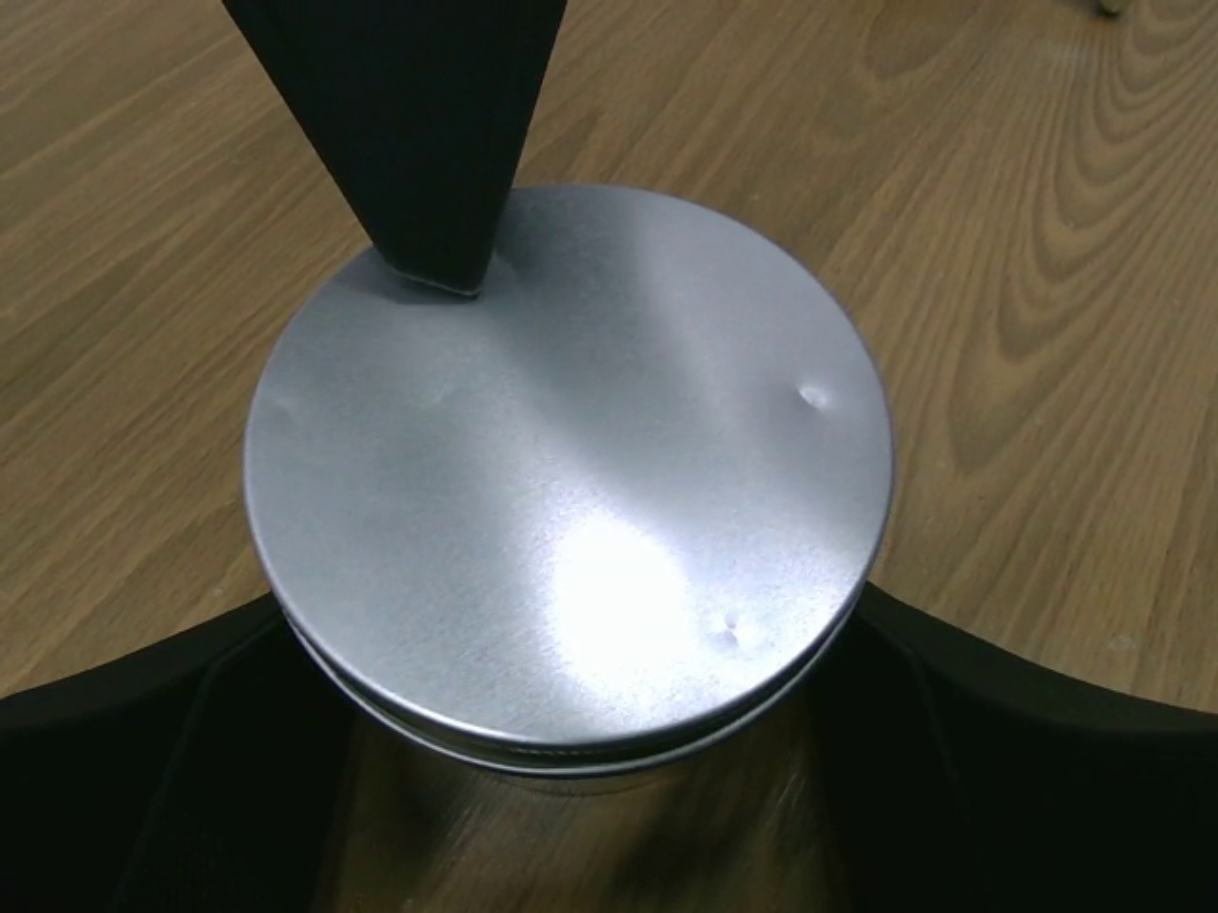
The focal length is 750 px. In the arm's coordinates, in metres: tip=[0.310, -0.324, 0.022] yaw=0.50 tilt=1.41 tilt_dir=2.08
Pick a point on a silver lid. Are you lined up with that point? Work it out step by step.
Silver lid: at (569, 476)
Spot straight below the gripper: (582, 559)
Gap right in the image: about 0.003 m
Gap up in the image: about -0.015 m (measured parallel to the ground, though from here the point appears above the landing spot)
Image right, in the arm's axes = (cos(yaw), sin(yaw)) = (cos(0.50), sin(0.50)) = (0.878, 0.479)
Image up, in the arm's axes = (-sin(yaw), cos(yaw)) = (-0.479, 0.878)
Move = gap right * image right + gap up * image up = 0.003 * (0.878, 0.479) + (-0.015) * (-0.479, 0.878) = (0.010, -0.012) m
Target = tip + move = (0.310, -0.324) + (0.010, -0.012) = (0.320, -0.336) m
Distance to move = sqrt(0.010^2 + (-0.012)^2) = 0.016 m
Lined up (within 0.02 m)? 0.016 < 0.02, so yes
